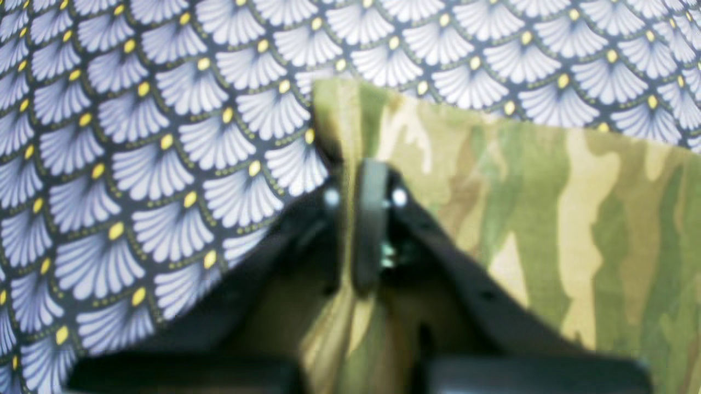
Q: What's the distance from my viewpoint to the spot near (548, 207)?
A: ~114 millimetres.
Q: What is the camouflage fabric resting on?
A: A surface with a fan pattern
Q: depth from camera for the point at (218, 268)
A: ~116 millimetres.
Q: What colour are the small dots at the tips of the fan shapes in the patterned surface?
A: The small dots are yellow.
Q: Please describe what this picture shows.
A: The picture shows a blurred dark gripper at a raised fold of camouflage fabric, which lies on a dark blue and white surface with a repeating fan pattern and yellow dots.
